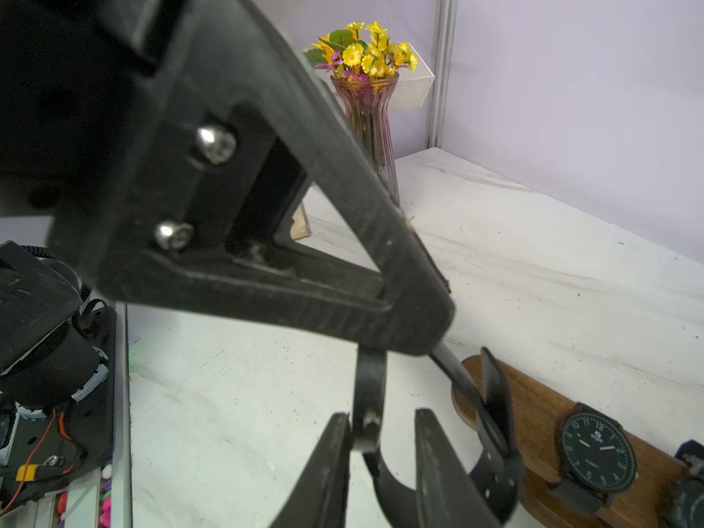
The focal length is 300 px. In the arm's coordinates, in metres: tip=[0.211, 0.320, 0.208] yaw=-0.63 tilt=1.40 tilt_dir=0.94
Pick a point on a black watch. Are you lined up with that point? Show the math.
Black watch: pixel (594, 446)
Spot straight below the gripper: (381, 426)
Error right in the image: about 0.129 m
Error up in the image: about 0.036 m, after correcting for the viewing angle (in raw pixels, the point is below the landing spot)
Image right, in the arm's axes = (cos(yaw), sin(yaw)) = (cos(-0.63), sin(-0.63)) = (0.808, -0.589)
Image up, in the arm's axes = (-sin(yaw), cos(yaw)) = (0.589, 0.808)
Move = error right * image right + error up * image up = 0.129 * (0.808, -0.589) + 0.036 * (0.589, 0.808) = (0.125, -0.047) m
Goal = tip + move = (0.211, 0.320) + (0.125, -0.047) = (0.336, 0.273) m
Distance to move = sqrt(0.125^2 + (-0.047)^2) = 0.134 m
Lined up (within 0.02 m)? 0.134 >= 0.02, so no
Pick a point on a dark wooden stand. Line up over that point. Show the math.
Dark wooden stand: pixel (541, 405)
Spot straight below the gripper: (381, 426)
Error right in the image: about 0.111 m
Error up in the image: about 0.062 m
Image right, in the arm's axes = (cos(yaw), sin(yaw)) = (cos(-0.63), sin(-0.63)) = (0.808, -0.589)
Image up, in the arm's axes = (-sin(yaw), cos(yaw)) = (0.589, 0.808)
Move = error right * image right + error up * image up = 0.111 * (0.808, -0.589) + 0.062 * (0.589, 0.808) = (0.126, -0.015) m
Goal = tip + move = (0.211, 0.320) + (0.126, -0.015) = (0.337, 0.305) m
Distance to move = sqrt(0.126^2 + (-0.015)^2) = 0.127 m
Lined up before moving (within 0.02 m)? 0.127 >= 0.02, so no
